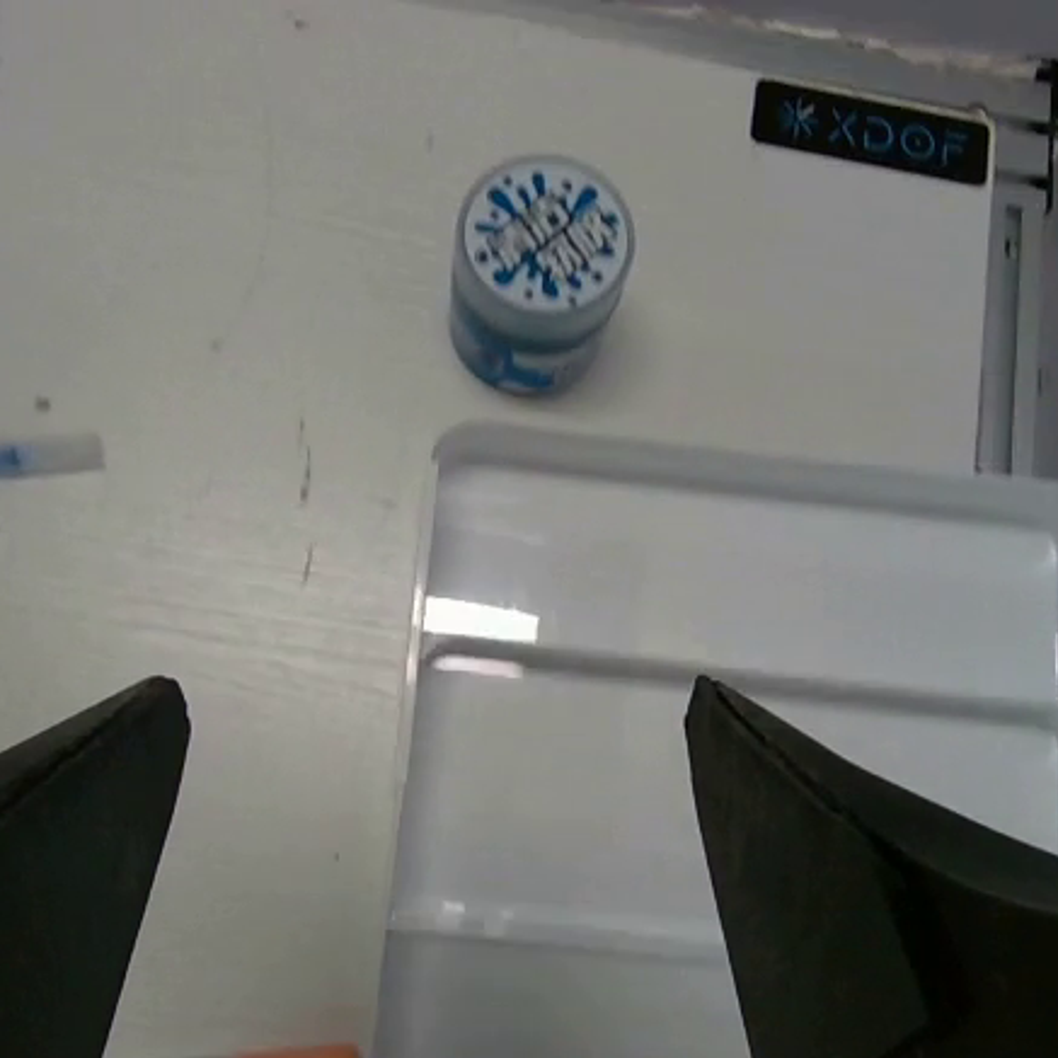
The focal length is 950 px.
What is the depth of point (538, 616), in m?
0.378
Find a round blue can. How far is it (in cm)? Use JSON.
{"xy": [548, 236], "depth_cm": 33.5}
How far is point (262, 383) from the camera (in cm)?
39.1
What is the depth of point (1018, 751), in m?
0.378
